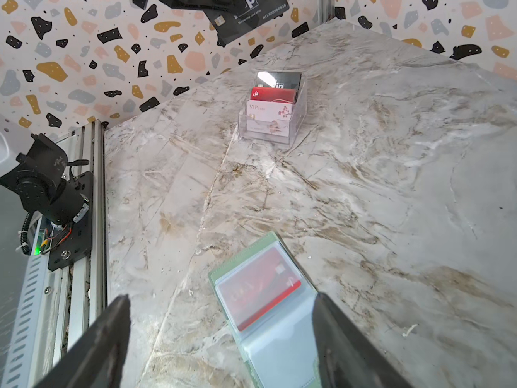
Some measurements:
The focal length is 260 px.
Q: If the photo were flipped upside down, which of the dark grey credit card near [257, 6] or the red card near [261, 288] would end up nearer the bottom edge?
A. the dark grey credit card B. the red card
A: A
Q: If y counts upward from the bottom of the image, does max(y of the red card near [261, 288], y of the dark grey credit card near [257, 6]) equal the y of the red card near [261, 288]?
A. yes B. no
A: B
